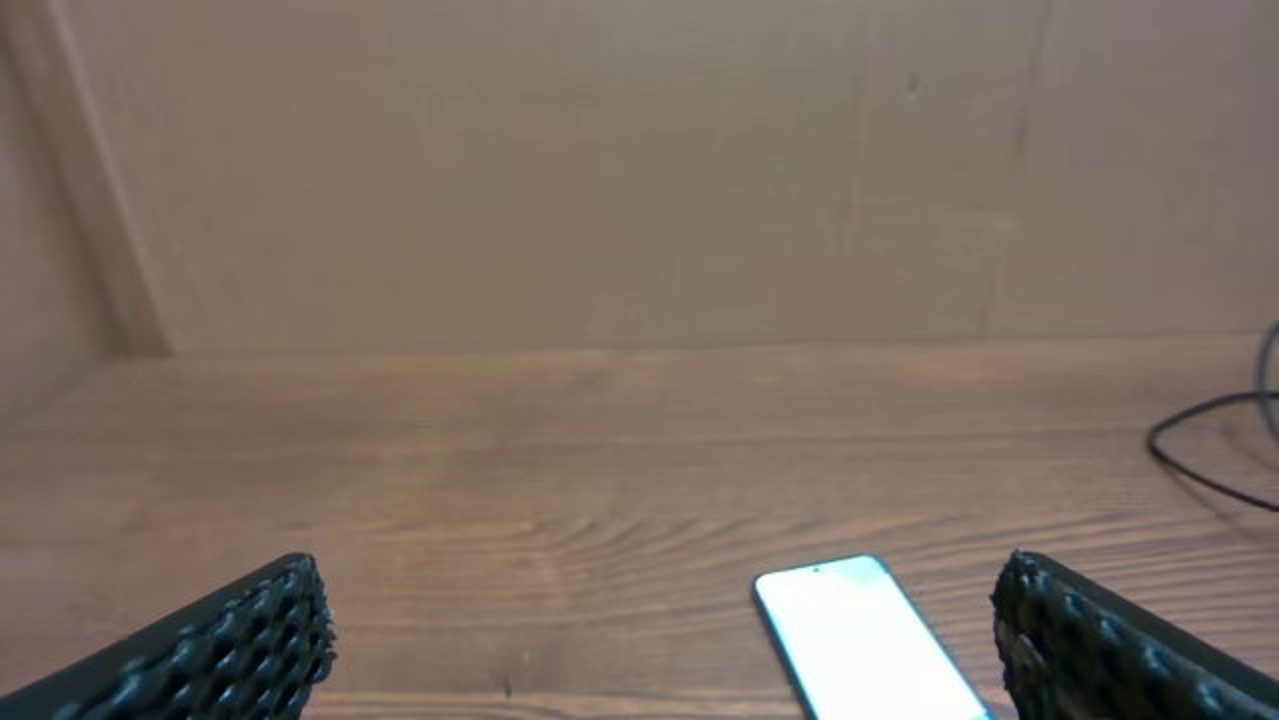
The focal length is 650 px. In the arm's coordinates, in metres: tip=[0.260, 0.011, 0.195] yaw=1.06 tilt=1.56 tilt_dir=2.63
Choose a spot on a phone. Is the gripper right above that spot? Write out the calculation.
Phone: pixel (872, 669)
Going straight down, the gripper lands: below the image
Gap right in the image ≈ 0.106 m
Gap up in the image ≈ 0.138 m
Image right, in the arm's axes = (cos(yaw), sin(yaw)) = (cos(1.06), sin(1.06)) = (0.489, 0.872)
Image up, in the arm's axes = (-sin(yaw), cos(yaw)) = (-0.872, 0.489)
Move = gap right × image right + gap up × image up = 0.106 × (0.489, 0.872) + 0.138 × (-0.872, 0.489) = (-0.069, 0.160) m
Target = tip + move = (0.260, 0.011) + (-0.069, 0.160) = (0.191, 0.171) m
Length of the move = √((-0.069)² + 0.160²) = 0.174 m
Lined up (within 0.02 m)? 0.174 ≥ 0.02, so no
